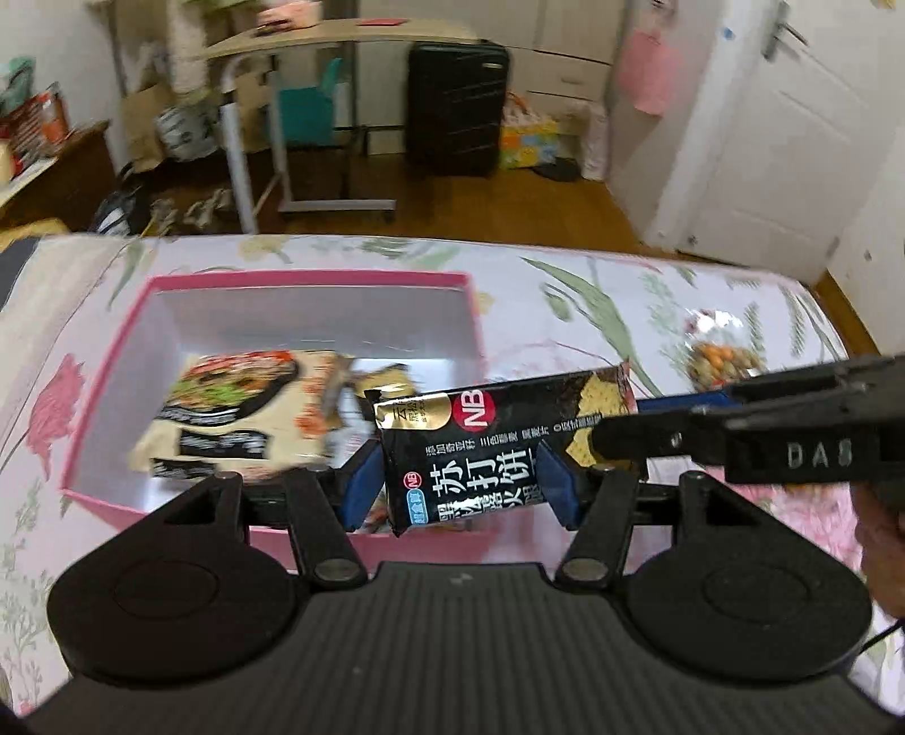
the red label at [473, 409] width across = 1.6 centimetres
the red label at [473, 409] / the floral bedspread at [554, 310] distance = 33.0 centimetres
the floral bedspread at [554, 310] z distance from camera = 46.5 centimetres
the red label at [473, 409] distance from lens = 15.8 centimetres
